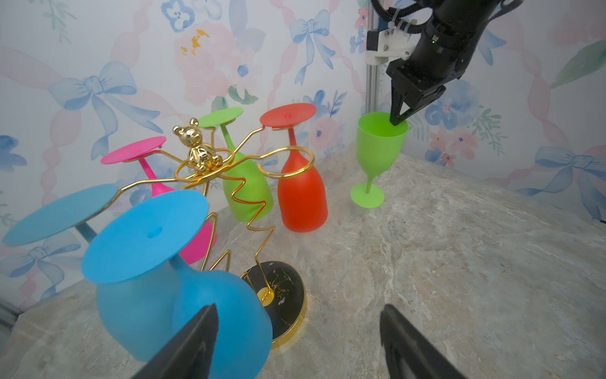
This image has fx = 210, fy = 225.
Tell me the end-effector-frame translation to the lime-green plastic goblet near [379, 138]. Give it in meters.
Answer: Approximately 0.143 metres right, 0.006 metres up and 0.298 metres forward.
